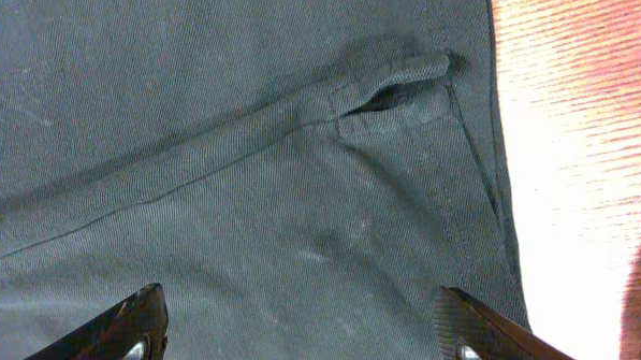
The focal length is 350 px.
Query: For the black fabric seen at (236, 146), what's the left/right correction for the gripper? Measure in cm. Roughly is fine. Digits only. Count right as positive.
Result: -3
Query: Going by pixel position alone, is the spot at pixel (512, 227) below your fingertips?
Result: no
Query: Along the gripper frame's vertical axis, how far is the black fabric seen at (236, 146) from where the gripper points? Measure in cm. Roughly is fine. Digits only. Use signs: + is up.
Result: 2
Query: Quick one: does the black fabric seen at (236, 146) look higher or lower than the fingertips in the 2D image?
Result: higher
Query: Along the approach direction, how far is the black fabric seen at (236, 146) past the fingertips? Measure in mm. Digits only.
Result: 63
